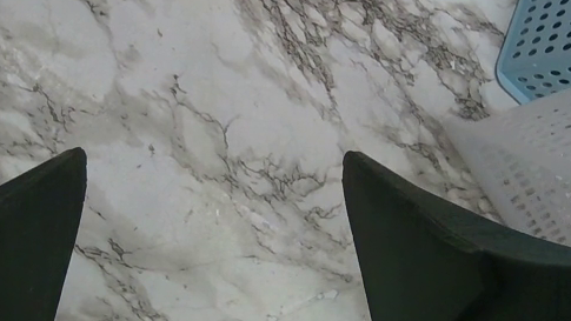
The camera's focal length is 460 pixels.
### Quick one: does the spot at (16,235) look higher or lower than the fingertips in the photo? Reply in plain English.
In the photo, the spot at (16,235) appears lower than the fingertips.

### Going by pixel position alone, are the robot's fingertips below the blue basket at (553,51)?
Yes.

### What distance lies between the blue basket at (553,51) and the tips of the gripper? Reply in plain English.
Straight-line range from the fingertips to the blue basket: 41.8 centimeters.

